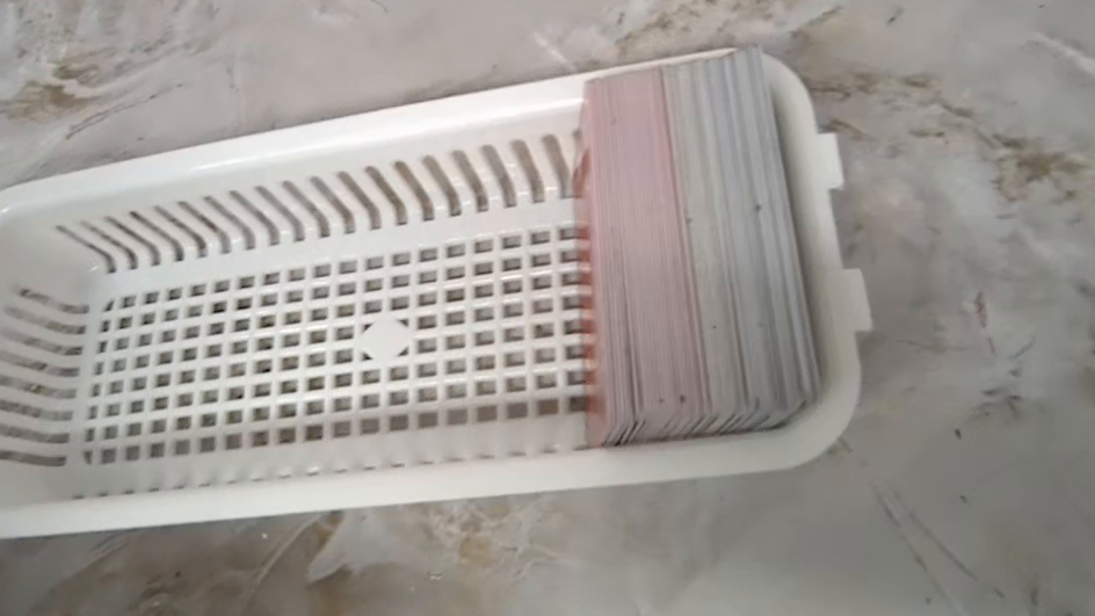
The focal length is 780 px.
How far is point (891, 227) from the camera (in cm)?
22.9
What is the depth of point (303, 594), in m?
0.236
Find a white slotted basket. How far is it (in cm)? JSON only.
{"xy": [274, 324], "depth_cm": 26.7}
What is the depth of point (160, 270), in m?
0.282
